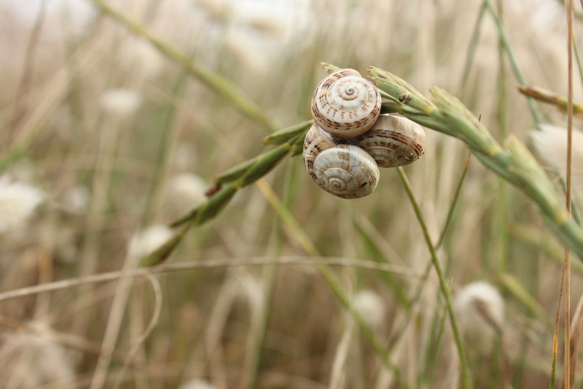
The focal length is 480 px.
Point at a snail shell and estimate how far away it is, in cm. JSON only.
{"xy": [393, 141], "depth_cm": 8.7}
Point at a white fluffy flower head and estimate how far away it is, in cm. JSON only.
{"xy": [480, 313], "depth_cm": 15.6}
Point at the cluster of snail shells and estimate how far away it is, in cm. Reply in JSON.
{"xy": [355, 136], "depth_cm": 9.1}
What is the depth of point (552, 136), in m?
0.097
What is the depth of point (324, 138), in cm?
8.8
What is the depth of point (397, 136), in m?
0.087
